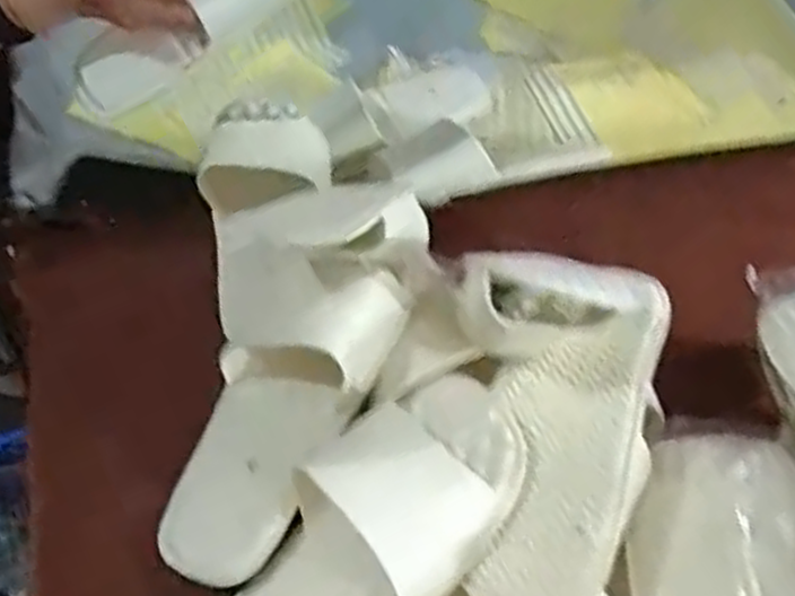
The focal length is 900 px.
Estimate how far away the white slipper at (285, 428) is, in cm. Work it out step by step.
Opposite edges: (363, 277), (188, 579)
Real span across the view ≈ 23.5 cm
Span in the image = √((363 − 188)² + (579 − 277)²) = 349 px
Depth = focal length × real span ÷ span in the image = 900 × 23.5 ÷ 349 = 60.6 cm
